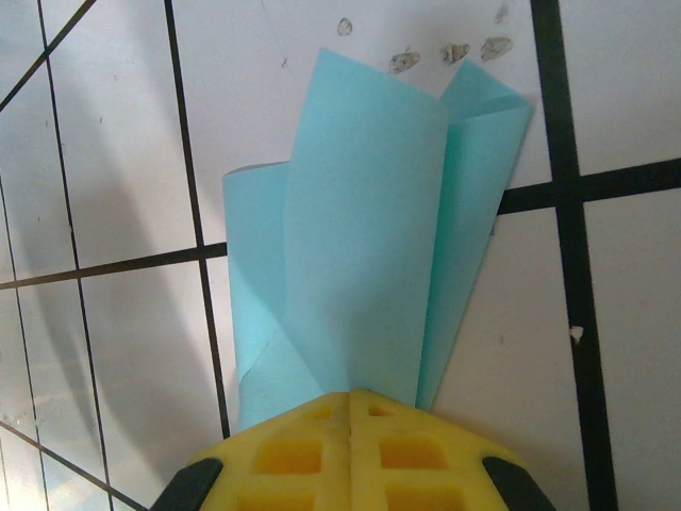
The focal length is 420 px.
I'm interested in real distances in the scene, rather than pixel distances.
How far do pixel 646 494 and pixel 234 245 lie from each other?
9.8 centimetres

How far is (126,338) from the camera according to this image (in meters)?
0.165

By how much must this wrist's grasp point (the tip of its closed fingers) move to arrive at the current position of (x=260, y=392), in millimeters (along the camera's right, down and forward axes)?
(-23, 1, 19)

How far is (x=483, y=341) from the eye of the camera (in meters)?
0.075

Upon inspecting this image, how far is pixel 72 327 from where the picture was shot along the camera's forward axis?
0.200m

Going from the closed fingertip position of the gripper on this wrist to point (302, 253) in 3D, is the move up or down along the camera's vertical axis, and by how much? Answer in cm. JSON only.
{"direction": "up", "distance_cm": 3.6}

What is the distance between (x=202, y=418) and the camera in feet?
0.445

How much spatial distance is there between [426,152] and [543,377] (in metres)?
0.042

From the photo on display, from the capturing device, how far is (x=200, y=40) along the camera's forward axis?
0.117m

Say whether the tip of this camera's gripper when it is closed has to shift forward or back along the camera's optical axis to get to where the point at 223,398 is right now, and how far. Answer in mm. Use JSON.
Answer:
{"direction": "forward", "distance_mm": 34}

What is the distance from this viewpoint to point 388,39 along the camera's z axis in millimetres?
81

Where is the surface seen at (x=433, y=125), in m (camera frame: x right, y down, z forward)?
(0.016, -0.023, 0.072)

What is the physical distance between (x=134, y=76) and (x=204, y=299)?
8.1 cm

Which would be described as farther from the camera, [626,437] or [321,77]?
[321,77]

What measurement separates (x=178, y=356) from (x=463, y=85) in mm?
120

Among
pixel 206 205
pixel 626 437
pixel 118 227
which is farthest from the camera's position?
pixel 118 227

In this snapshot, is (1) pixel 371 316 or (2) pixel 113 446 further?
(2) pixel 113 446

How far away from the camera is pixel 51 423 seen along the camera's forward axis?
0.235 meters

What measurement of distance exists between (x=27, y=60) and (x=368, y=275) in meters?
0.223

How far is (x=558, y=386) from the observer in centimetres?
6.8

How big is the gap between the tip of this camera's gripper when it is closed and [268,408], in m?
0.028

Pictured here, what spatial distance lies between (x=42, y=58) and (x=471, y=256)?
0.219m

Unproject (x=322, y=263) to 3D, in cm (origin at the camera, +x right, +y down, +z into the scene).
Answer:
(-0.4, 0.1, 8.8)

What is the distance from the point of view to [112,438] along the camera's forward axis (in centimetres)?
18.4

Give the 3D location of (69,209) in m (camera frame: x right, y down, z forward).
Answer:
(-0.123, -0.023, 0.189)

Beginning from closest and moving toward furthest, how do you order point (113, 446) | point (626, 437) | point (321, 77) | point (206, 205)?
point (626, 437), point (321, 77), point (206, 205), point (113, 446)

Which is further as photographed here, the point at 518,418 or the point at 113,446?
the point at 113,446
